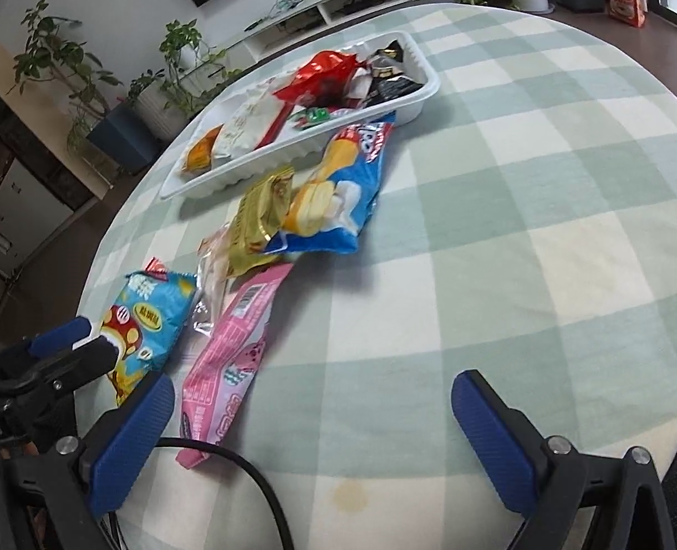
<question>Give me the depth of the surface at column 88, row 72. Use a full sentence.</question>
<answer>The surface at column 88, row 72 appears at a camera distance of 162.4 cm.</answer>
<question>How much distance separates the camera from the surface at column 288, row 202? Use a full sentence.</question>
<answer>Seen from the camera, the surface at column 288, row 202 lies at a depth of 23.5 cm.</answer>
<question>Please report the distance between the lens and the surface at column 413, row 188. Use a full sentence.</question>
<answer>The photo places the surface at column 413, row 188 at a depth of 19.9 cm.</answer>
<question>In this picture, how far from the camera is the surface at column 207, row 410? Use a full sentence.</question>
<answer>The surface at column 207, row 410 sits 14.6 cm from the camera.</answer>
<question>What's the length of the vector from the surface at column 413, row 188 to the surface at column 461, row 108? Reply in plain English.</question>
<answer>Straight-line distance, the surface at column 413, row 188 to the surface at column 461, row 108: 9.4 cm.</answer>
<question>Distance of the surface at column 88, row 72 relative to the surface at column 530, row 447? Use a full sentence.</question>
<answer>The distance of the surface at column 530, row 447 from the surface at column 88, row 72 is about 284.0 cm.</answer>
<question>Find the real distance, not the image one, between the surface at column 207, row 410 and the surface at column 288, row 202. Use a full sentence.</question>
<answer>The vector from the surface at column 207, row 410 to the surface at column 288, row 202 has a length of 14.9 cm.</answer>
<question>is the surface at column 461, row 108 more distant from the lens than the surface at column 125, row 538</question>
<answer>Yep</answer>
